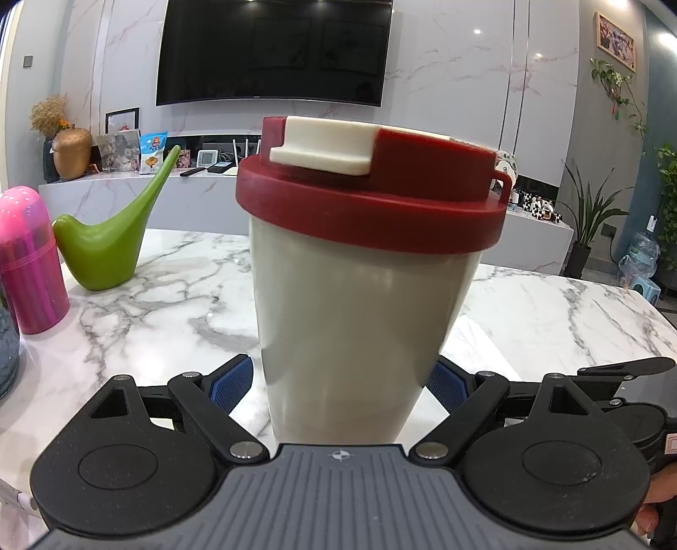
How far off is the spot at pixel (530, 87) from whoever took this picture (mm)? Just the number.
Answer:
1267
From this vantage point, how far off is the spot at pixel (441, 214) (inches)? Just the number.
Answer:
2.5
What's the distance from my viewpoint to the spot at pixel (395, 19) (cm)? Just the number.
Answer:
116.3
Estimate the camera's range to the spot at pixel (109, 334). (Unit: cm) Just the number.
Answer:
24.7
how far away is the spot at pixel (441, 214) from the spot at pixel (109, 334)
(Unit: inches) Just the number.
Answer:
12.4
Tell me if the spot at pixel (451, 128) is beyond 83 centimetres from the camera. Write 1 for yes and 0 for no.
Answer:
1
